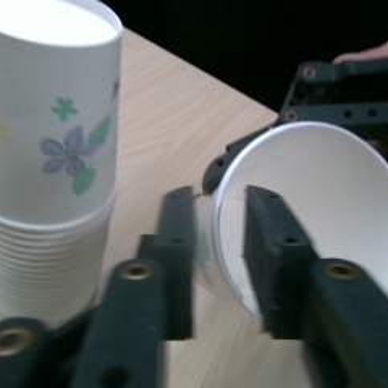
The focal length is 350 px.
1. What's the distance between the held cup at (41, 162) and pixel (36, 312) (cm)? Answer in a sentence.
The vector from the held cup at (41, 162) to pixel (36, 312) has a length of 11.7 centimeters.
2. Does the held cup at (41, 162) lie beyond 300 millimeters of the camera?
nope
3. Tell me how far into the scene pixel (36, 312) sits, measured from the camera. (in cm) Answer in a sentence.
The range from the camera to pixel (36, 312) is 20.7 centimeters.
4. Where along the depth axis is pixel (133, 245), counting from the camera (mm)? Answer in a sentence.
The camera sees pixel (133, 245) at a depth of 285 millimeters.
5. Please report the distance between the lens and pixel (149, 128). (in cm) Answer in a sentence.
Looking through the camera, pixel (149, 128) is about 40.1 centimeters away.
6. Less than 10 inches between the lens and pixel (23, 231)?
yep
